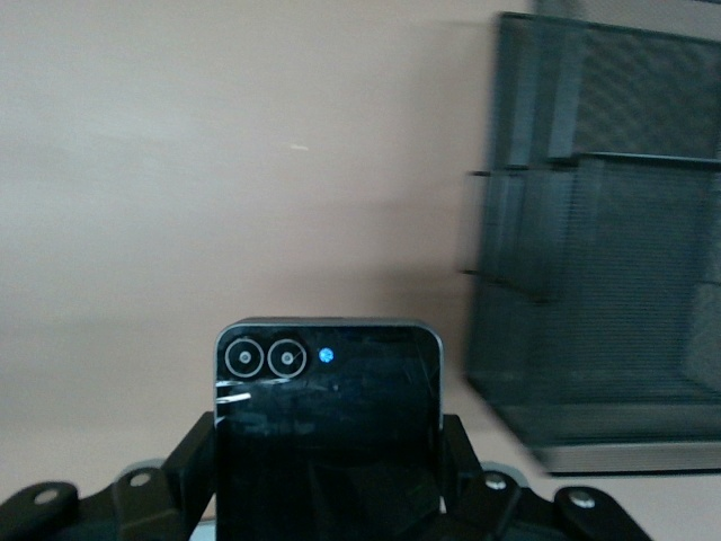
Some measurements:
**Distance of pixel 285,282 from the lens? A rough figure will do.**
38cm

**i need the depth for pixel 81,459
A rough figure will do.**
38cm

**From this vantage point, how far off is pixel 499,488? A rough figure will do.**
11cm

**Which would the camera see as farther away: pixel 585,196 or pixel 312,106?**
pixel 312,106

